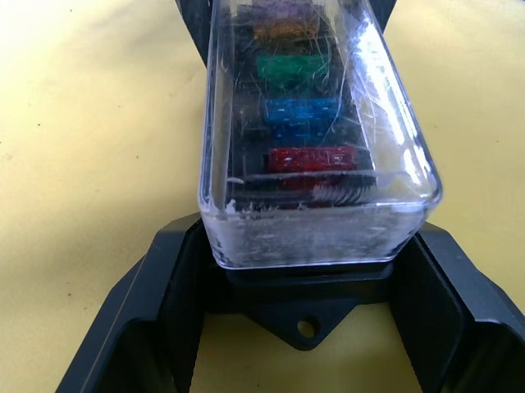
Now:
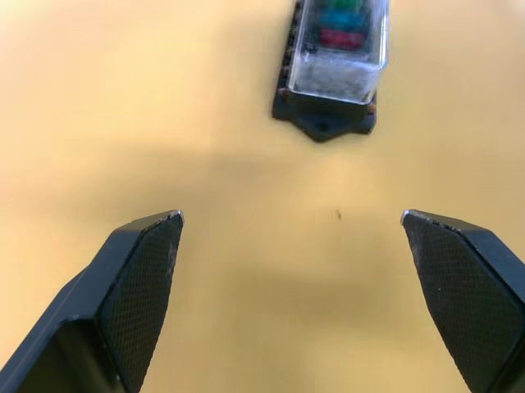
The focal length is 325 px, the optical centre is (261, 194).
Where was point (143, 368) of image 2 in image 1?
on the gripper
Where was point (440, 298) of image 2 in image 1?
on the gripper
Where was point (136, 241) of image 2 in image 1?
on the gripper
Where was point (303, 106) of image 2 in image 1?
[253, 285]
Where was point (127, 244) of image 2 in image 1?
on the gripper
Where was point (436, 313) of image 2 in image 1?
on the gripper
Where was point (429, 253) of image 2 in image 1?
on the gripper
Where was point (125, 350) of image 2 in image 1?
on the gripper
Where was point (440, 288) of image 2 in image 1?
on the gripper
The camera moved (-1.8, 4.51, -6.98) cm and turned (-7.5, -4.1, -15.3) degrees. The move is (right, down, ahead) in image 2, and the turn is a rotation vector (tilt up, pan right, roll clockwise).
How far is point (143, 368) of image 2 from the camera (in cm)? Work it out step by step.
In image 1: it moves with the camera, so can't triangulate
Depth by eye ≈ 7.2 cm
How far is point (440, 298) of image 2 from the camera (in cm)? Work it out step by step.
In image 1: it moves with the camera, so can't triangulate
Depth by eye ≈ 8.2 cm
